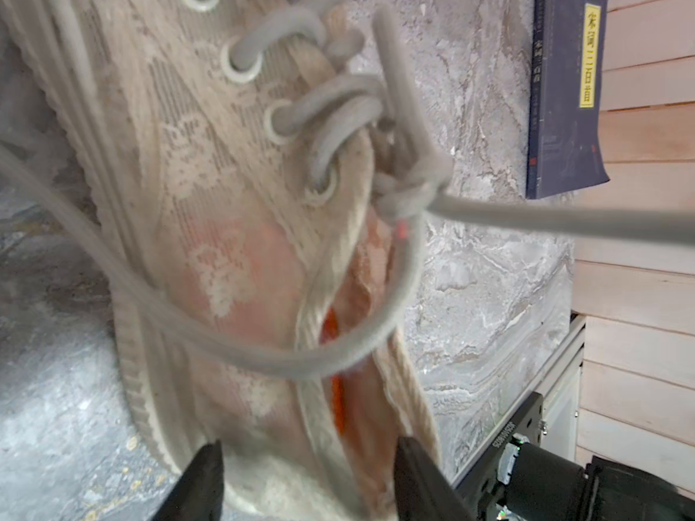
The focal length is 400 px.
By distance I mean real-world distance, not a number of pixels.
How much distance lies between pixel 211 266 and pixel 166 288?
1.2 cm

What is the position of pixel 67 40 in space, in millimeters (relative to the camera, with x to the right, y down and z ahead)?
(-54, -40, 69)

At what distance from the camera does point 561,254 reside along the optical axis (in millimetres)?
500

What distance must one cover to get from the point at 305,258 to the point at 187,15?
52 mm

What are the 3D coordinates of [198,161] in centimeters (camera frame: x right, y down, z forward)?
(-3.2, -2.0, 8.1)

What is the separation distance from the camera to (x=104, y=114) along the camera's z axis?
0.243 feet

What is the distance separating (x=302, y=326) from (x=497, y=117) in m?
0.29

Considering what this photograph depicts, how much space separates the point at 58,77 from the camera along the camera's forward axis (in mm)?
75

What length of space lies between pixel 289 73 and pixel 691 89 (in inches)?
24.35

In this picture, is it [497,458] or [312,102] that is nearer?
[312,102]

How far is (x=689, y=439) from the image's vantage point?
60.9 centimetres

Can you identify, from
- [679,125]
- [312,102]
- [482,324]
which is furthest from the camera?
[679,125]

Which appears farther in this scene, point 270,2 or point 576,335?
point 576,335

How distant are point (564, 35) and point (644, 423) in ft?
1.78

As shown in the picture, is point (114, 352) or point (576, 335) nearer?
point (114, 352)

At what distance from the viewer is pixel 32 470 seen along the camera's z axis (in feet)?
0.36

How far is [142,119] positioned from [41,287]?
66mm

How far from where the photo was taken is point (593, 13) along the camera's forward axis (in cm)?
39.9

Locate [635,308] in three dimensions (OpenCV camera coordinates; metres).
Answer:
(0.397, 0.060, 0.600)

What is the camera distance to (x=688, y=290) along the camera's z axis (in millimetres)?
561

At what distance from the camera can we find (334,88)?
7.6cm

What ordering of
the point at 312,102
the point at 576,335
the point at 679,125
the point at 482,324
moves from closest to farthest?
the point at 312,102
the point at 482,324
the point at 679,125
the point at 576,335

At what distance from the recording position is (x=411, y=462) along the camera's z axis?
88 mm
